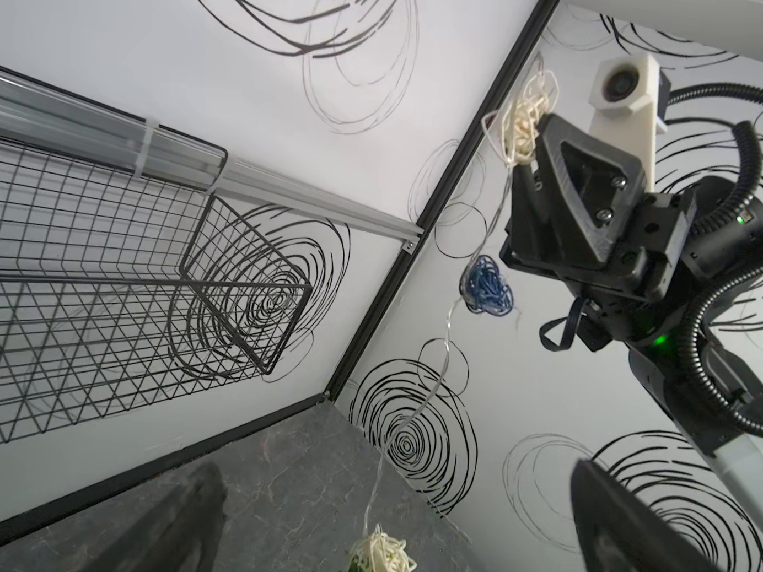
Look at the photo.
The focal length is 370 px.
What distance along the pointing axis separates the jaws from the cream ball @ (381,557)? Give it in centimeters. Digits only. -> 4
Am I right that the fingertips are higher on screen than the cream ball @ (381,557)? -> yes
